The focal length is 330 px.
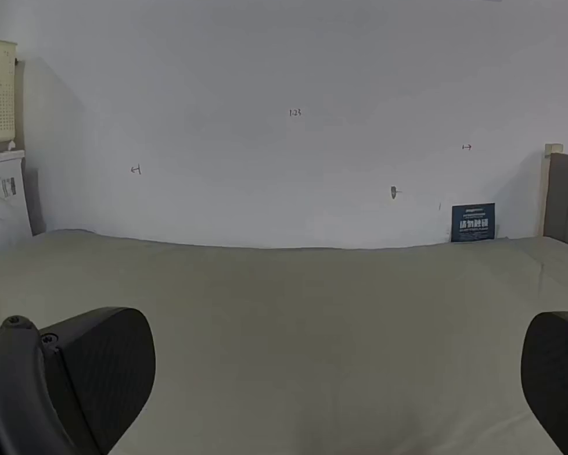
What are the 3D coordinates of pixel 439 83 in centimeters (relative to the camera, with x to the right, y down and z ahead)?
(53.5, -48.7, 97.3)

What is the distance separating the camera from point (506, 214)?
107.8 cm

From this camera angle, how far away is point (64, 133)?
49.65 inches

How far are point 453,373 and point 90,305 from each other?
2.675 feet

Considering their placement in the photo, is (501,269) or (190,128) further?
(190,128)

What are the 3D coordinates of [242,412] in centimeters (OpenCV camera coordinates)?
(-7.4, 29.5, 48.2)

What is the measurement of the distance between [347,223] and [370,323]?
1.747 feet

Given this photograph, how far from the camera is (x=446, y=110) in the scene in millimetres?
999

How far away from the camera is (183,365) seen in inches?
23.20

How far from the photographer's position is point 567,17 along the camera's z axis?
0.78 metres

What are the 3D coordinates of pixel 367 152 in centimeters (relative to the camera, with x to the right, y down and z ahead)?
(28.8, -25.5, 108.8)

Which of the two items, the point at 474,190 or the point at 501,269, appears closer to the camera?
the point at 501,269

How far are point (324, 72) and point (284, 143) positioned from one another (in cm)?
28.2

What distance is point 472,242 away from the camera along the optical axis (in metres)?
1.07

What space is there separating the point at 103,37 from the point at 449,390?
1.58 m

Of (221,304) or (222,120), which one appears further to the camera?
(222,120)

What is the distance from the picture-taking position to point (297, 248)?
3.860ft

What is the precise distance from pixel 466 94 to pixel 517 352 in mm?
886

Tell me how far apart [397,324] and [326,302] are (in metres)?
0.19

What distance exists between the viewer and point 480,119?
98.8cm

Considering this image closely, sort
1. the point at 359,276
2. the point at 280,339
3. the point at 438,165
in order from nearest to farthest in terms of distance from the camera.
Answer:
the point at 280,339 → the point at 359,276 → the point at 438,165

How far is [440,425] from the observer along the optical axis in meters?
0.40

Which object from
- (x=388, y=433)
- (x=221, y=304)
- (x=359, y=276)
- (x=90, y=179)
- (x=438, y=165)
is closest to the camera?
(x=388, y=433)
